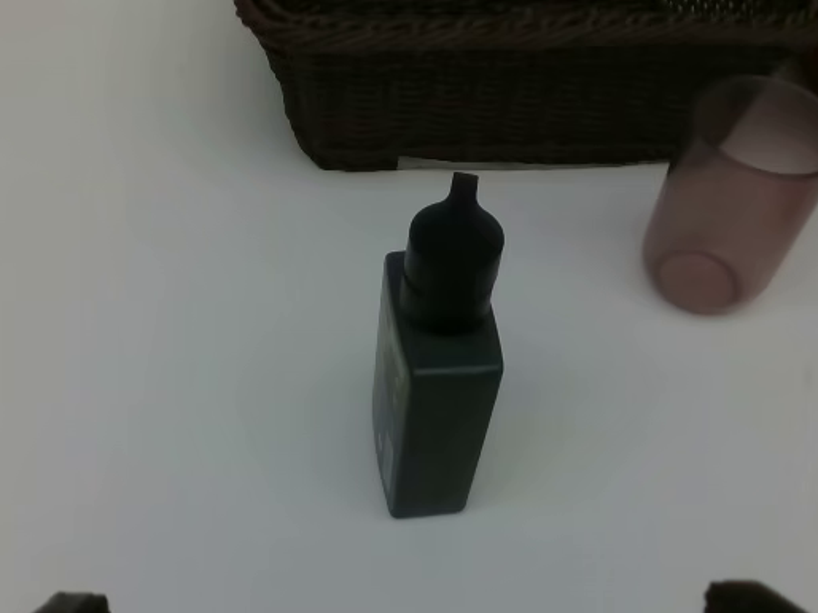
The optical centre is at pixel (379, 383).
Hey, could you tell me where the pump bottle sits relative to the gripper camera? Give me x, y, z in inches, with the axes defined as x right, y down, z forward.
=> [0.8, -0.2, 13.0]
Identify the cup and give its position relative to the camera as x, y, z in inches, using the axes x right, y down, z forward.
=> [6.2, -3.2, 16.8]
